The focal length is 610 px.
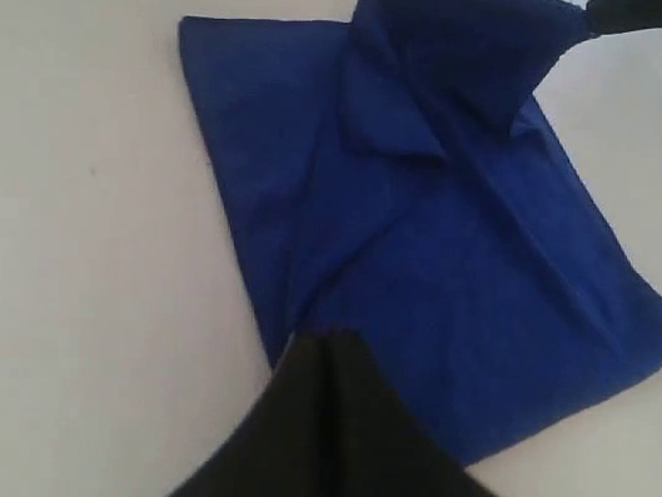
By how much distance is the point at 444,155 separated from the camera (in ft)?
1.404

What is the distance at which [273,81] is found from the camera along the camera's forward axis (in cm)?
40.3

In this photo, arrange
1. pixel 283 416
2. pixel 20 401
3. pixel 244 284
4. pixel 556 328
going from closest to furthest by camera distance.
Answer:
pixel 283 416, pixel 20 401, pixel 244 284, pixel 556 328

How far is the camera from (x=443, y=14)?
0.420m

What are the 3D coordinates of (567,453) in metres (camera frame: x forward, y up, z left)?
(0.360, -0.115, -0.133)

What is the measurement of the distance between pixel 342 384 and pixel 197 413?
8.44 inches

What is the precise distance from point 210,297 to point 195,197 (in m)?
0.062

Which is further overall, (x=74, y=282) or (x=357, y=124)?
(x=357, y=124)

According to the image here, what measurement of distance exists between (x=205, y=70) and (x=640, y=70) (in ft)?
1.489

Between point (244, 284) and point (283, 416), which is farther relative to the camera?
point (244, 284)

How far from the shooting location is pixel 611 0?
38.3 centimetres

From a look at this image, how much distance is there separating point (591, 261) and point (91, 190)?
0.332 metres

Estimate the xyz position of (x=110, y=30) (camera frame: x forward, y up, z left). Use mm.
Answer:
(379, 137, 138)

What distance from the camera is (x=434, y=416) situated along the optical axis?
33.4 centimetres

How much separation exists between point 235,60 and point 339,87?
74 mm

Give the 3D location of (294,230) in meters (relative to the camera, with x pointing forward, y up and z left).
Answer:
(0.354, 0.010, 0.021)

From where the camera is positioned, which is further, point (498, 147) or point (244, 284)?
point (498, 147)

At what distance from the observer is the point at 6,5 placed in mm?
359

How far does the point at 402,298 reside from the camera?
0.362 m

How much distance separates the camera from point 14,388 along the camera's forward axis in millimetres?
266

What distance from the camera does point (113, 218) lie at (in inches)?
12.64

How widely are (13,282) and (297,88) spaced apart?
0.701 ft

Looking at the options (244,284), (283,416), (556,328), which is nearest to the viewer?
(283,416)
